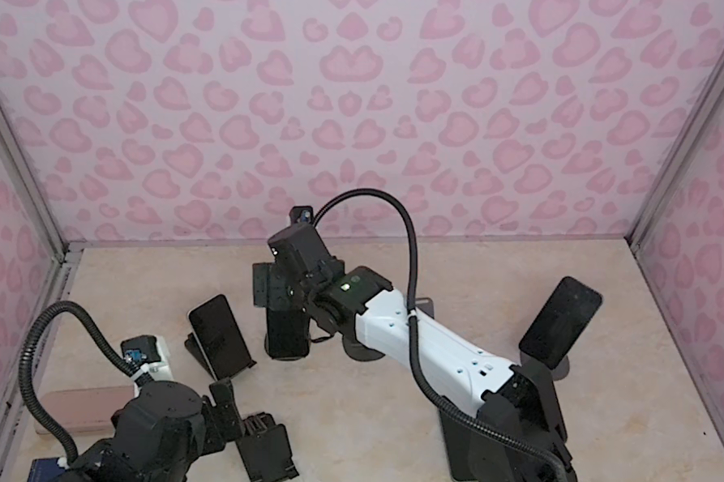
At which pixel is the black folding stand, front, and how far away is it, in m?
(265, 468), 0.895 m
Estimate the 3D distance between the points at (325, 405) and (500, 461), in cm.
43.5
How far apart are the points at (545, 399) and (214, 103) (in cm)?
72.0
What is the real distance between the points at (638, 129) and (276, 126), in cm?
64.4
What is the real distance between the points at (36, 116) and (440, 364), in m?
0.816
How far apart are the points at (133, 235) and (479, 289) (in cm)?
70.2
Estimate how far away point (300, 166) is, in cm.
112.7
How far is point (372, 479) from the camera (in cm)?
91.1
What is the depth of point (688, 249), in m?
1.121
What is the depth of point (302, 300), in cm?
77.5
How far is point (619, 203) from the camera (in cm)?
121.2
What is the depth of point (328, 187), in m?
1.165
